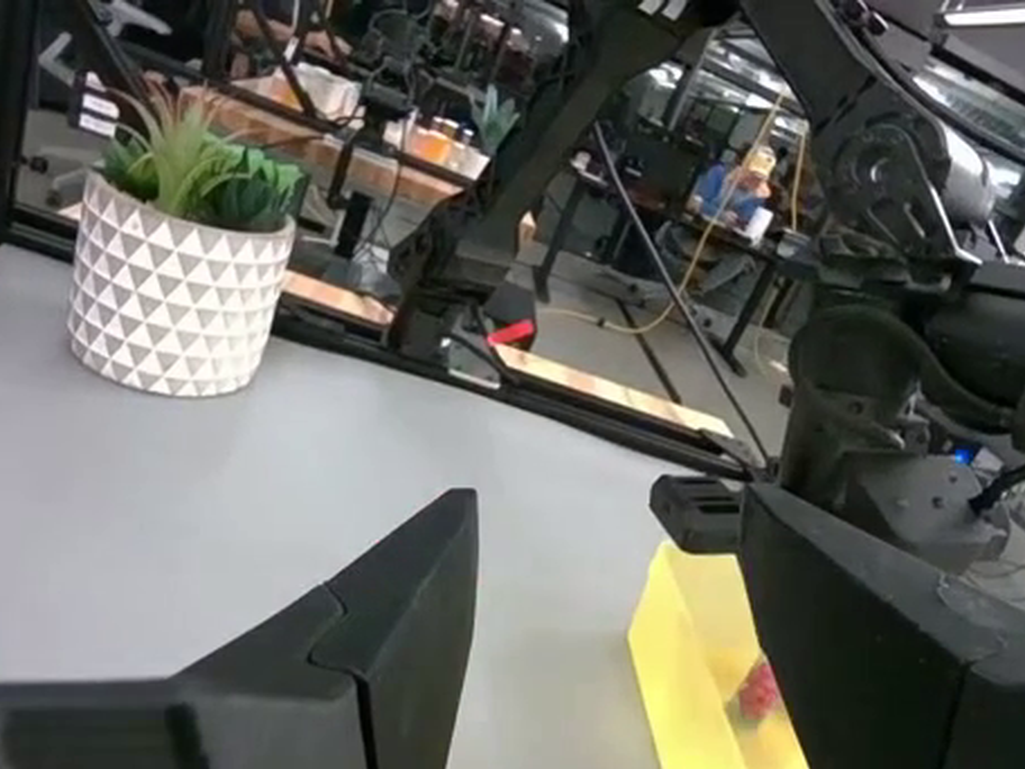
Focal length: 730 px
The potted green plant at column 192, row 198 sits 0.460 meters from the camera.
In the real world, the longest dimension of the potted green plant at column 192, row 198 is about 0.174 meters.
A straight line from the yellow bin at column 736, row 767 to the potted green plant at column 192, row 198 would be 0.445 meters long.
